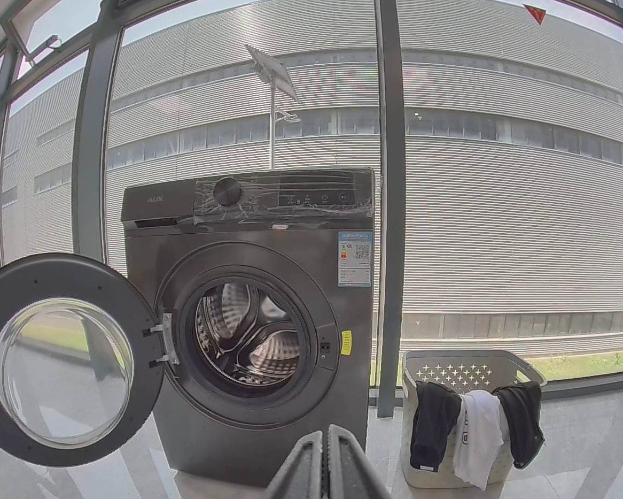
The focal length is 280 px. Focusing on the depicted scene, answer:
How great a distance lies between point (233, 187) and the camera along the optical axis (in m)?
0.57

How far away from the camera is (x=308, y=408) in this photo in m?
0.58

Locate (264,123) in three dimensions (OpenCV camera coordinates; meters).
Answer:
(-0.200, -0.535, 1.141)

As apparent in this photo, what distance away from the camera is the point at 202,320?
2.250 ft

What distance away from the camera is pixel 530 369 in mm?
609

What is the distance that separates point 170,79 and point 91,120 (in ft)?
1.59

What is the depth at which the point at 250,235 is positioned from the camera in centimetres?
57.0

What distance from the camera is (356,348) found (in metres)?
0.56

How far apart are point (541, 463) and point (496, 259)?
773 millimetres

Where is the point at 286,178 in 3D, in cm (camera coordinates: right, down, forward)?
(-5.1, -14.4, 56.2)

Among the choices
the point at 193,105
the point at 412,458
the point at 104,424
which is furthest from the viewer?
the point at 193,105

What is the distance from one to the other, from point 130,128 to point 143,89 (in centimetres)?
21.4

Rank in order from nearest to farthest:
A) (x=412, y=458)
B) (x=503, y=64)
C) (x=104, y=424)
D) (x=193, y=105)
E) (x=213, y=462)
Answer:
1. (x=104, y=424)
2. (x=412, y=458)
3. (x=213, y=462)
4. (x=503, y=64)
5. (x=193, y=105)

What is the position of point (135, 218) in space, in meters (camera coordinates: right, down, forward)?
(-0.414, -0.081, 0.601)

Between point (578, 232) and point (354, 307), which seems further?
point (578, 232)

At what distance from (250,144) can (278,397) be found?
99.0cm

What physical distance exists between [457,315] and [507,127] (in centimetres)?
80.6

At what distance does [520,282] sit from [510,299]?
8.2cm

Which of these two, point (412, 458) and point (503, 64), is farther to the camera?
point (503, 64)

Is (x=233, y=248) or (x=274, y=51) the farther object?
(x=274, y=51)

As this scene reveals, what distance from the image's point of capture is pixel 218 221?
575 mm

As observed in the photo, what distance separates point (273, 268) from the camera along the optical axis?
1.884 ft

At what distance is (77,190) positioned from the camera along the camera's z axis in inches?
46.21
